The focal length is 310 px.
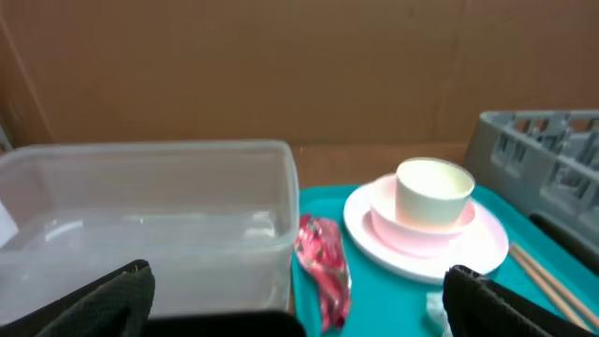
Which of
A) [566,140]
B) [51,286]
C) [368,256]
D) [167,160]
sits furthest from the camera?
[566,140]

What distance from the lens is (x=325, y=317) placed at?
269 mm

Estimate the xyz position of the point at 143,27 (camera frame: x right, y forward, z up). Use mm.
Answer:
(-270, 520, 244)

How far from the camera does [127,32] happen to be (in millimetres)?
523

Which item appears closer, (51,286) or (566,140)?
(51,286)

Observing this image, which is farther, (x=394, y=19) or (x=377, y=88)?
(x=377, y=88)

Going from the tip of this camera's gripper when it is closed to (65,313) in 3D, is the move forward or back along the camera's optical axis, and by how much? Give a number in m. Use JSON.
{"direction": "back", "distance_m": 0.034}

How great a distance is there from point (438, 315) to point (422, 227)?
0.278ft

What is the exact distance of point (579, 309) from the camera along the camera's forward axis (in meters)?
0.281

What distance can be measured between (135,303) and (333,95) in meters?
0.545

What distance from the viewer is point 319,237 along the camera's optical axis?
339 millimetres

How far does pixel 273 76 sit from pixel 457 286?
0.528m

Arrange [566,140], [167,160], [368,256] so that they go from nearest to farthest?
[368,256] < [167,160] < [566,140]

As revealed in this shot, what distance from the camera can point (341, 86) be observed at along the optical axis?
579 millimetres

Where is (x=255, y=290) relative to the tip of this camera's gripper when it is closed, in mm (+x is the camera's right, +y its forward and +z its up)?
(-34, 144, -62)

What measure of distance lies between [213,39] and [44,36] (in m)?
0.294

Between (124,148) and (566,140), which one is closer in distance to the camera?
(124,148)

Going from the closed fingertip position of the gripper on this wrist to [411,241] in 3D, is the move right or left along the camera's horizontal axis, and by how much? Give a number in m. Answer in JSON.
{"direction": "right", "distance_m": 0.117}

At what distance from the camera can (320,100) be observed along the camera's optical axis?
59.0 cm

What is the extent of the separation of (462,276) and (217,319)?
0.644 ft

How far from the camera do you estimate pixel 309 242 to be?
33.7cm

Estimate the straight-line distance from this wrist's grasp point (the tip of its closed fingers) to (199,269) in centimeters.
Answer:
14.9

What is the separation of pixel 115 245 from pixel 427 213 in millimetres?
348

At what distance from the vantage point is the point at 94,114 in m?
0.595

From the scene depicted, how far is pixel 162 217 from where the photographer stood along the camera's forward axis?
0.397m

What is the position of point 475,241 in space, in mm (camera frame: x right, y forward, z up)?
(196, 337, -80)

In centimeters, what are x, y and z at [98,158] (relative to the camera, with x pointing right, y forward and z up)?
(-23.7, 35.5, 1.3)
